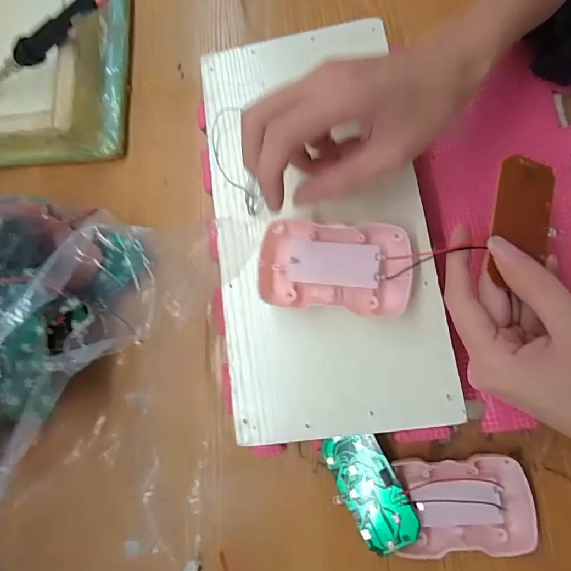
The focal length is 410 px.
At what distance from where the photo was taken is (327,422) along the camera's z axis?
248 millimetres

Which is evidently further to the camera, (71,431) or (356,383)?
(71,431)

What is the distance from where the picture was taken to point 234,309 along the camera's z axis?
26.3cm

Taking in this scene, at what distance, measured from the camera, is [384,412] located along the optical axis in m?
0.24

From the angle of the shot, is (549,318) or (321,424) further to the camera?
(321,424)

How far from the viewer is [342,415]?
0.25 meters

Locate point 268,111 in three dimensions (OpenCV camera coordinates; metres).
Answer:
(-0.008, -0.086, 0.191)

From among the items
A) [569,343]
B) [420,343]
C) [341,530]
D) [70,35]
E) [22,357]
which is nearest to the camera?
[569,343]

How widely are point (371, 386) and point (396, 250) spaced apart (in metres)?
0.08

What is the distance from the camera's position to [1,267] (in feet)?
0.91

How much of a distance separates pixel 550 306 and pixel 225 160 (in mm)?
208

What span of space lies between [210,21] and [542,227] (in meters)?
0.33

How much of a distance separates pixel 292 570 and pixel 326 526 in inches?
1.66

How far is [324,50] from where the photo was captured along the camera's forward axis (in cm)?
27.3

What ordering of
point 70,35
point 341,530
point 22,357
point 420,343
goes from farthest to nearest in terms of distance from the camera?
point 341,530
point 70,35
point 22,357
point 420,343

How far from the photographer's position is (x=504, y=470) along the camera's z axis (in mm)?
265

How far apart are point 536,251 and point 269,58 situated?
0.708 feet

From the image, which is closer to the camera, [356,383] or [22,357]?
[356,383]

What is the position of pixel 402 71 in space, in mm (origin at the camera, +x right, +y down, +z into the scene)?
(58, -107, 189)

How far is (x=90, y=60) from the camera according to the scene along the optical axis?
318 mm

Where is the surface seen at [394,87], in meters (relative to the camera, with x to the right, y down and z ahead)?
(0.053, -0.096, 0.185)

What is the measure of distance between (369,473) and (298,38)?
0.30 metres

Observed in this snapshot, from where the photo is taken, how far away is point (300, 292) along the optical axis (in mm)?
252
